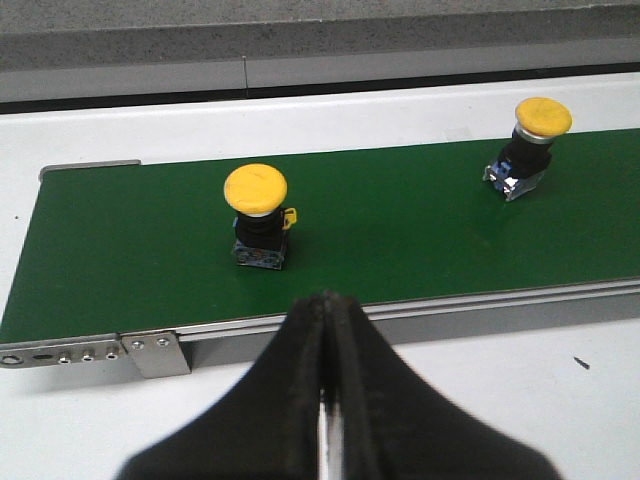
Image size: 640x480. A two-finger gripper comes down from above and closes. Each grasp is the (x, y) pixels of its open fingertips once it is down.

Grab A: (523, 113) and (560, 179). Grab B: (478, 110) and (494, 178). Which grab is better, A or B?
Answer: A

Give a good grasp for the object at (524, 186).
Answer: [[489, 130], [571, 160]]

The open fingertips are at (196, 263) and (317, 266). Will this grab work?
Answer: No

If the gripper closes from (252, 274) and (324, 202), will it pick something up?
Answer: No

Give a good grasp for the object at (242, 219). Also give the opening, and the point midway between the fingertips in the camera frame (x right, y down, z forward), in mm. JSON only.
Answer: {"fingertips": [[201, 216], [314, 213]], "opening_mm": 72, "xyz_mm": [-40, -2, 314]}

